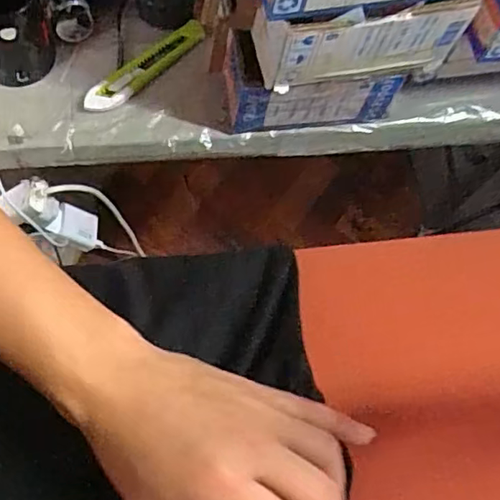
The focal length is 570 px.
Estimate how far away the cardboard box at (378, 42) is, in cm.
46.5
